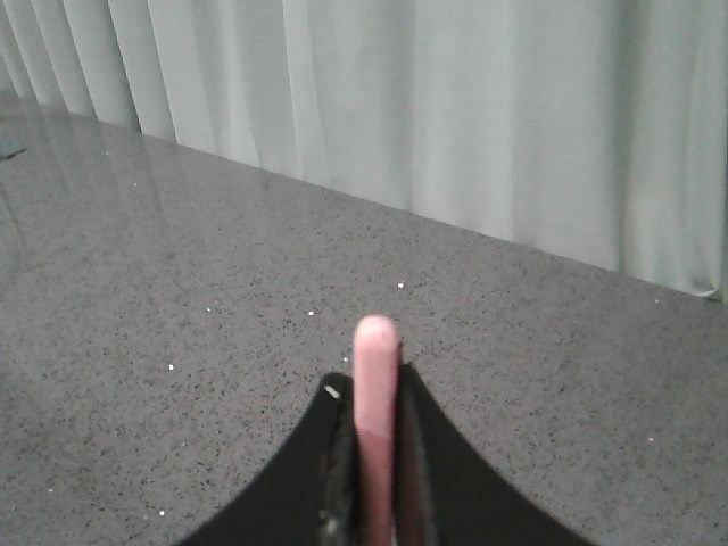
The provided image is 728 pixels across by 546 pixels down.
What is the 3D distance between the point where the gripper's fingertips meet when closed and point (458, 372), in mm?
352

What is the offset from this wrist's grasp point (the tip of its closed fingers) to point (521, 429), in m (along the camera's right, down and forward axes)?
(0.112, 0.089, 0.287)

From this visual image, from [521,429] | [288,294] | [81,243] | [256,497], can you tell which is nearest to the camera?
[256,497]

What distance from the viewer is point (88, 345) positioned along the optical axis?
0.506 meters

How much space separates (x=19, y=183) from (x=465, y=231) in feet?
2.174

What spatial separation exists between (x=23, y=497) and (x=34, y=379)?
0.123 m

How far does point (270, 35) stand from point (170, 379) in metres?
0.465

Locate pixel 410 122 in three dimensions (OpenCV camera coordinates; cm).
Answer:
(5.8, -16.0, 65.1)

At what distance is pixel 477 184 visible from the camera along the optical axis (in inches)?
24.81

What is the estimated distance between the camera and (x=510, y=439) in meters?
0.396

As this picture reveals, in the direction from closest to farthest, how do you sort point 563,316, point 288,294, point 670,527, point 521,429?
point 670,527 → point 521,429 → point 563,316 → point 288,294

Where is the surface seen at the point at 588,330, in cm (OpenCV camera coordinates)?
(20.0, 6.2, 49.3)

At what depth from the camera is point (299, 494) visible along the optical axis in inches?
2.82

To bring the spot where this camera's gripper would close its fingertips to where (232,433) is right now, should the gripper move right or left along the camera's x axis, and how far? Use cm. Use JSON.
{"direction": "left", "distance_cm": 9.6}

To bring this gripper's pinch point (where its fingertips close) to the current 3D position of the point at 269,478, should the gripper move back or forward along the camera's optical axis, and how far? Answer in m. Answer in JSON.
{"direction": "back", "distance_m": 0.041}

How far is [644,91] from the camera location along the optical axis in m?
0.495

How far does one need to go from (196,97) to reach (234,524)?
2.931ft

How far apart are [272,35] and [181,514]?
0.576 metres

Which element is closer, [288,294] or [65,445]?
[65,445]

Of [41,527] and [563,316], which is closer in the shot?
[41,527]

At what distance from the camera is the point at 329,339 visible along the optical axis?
49.7cm

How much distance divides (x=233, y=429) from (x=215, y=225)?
0.337 m

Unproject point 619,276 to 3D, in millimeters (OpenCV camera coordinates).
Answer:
(257, 17, 559)

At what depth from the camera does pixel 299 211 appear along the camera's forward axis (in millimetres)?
718

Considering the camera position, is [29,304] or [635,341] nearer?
[635,341]

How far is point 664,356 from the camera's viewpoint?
18.16 inches

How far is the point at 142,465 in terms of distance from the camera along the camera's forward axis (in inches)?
15.40
